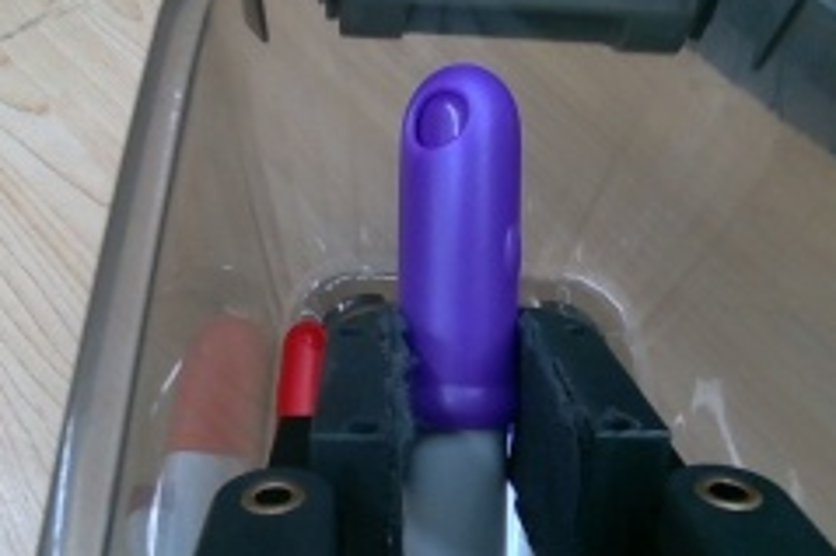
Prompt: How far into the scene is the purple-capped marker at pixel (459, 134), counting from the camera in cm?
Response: Close to 11.1 centimeters.

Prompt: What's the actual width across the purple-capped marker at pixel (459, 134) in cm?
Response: Close to 1.8 centimeters.

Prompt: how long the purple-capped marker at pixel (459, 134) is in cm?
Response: 5.5 centimeters or so.

